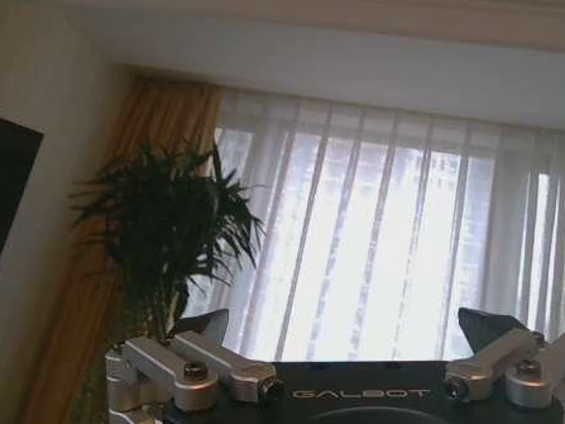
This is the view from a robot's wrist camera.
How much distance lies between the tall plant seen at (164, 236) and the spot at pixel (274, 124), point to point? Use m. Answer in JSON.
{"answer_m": 1.18}
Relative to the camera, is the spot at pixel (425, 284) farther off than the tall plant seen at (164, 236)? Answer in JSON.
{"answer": true}
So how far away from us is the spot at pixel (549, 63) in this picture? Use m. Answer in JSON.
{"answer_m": 1.83}
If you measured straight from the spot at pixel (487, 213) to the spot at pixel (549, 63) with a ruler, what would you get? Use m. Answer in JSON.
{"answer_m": 0.88}
